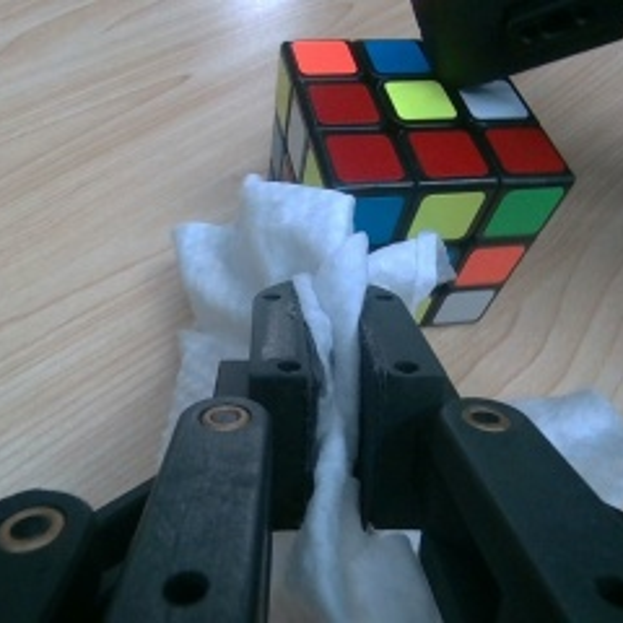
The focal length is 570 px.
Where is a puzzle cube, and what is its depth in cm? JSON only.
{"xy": [442, 159], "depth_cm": 10.7}
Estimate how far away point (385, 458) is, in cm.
7.9
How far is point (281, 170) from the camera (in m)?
0.165
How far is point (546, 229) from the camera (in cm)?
19.2
